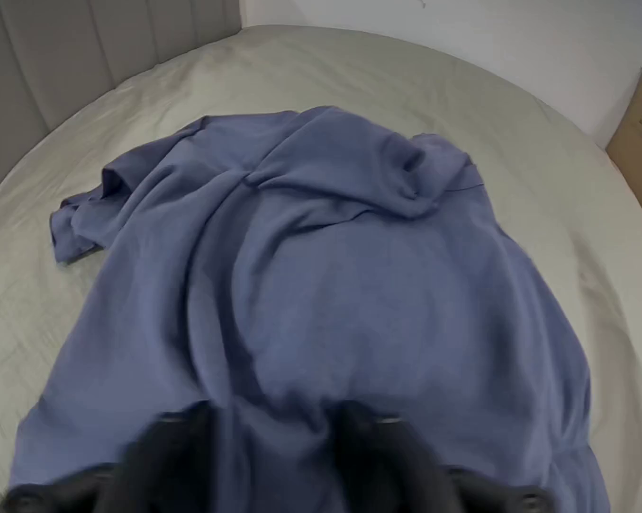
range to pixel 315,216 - 17.9 centimetres
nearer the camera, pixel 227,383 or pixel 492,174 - pixel 227,383
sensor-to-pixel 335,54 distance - 42.5 centimetres
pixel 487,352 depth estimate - 14.7 centimetres
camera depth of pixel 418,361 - 13.9 centimetres
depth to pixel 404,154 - 20.7 centimetres
